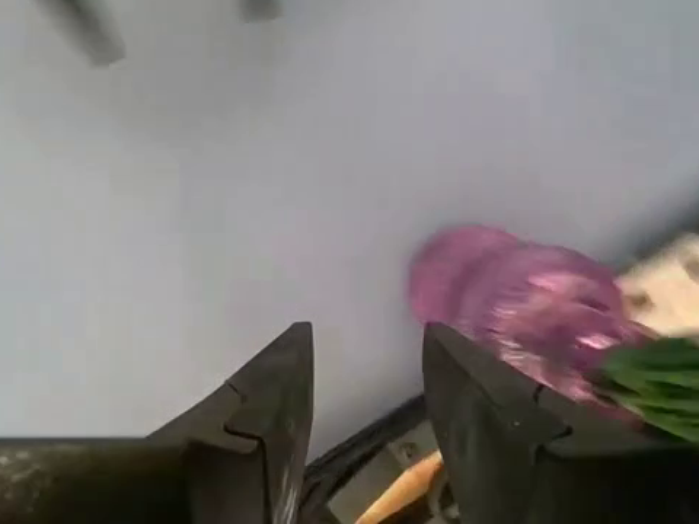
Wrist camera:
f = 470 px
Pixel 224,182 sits 23 cm from the camera.
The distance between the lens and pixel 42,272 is 23 cm.
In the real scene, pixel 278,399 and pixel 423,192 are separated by 19 cm, point to point.
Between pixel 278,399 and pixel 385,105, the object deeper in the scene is pixel 385,105.
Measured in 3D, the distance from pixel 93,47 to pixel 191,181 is 8 cm.
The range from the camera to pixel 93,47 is 22 cm.
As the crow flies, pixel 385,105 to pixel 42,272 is 19 cm.
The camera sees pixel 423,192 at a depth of 24 cm.
